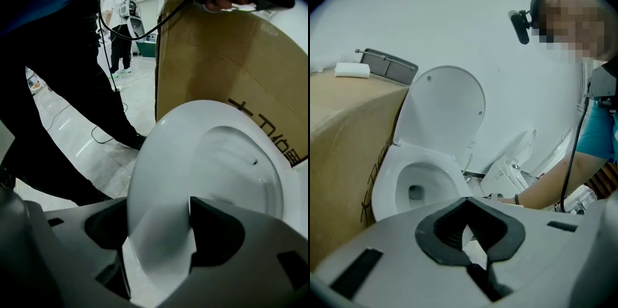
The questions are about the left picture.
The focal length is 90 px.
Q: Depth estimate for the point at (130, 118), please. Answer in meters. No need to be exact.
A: The depth is 0.76 meters.
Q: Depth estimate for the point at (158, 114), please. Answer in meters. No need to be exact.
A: The depth is 0.38 meters.
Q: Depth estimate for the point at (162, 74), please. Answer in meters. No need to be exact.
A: The depth is 0.23 meters.
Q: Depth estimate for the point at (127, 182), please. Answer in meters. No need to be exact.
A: The depth is 0.54 meters.
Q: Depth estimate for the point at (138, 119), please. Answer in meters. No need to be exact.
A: The depth is 0.75 meters.
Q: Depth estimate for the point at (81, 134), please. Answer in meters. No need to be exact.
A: The depth is 0.71 meters.
